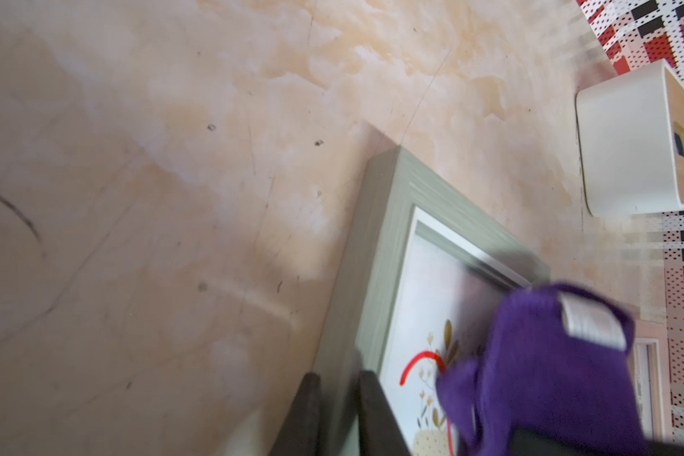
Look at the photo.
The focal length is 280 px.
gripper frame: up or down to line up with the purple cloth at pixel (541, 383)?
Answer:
Down
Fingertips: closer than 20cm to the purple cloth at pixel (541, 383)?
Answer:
Yes
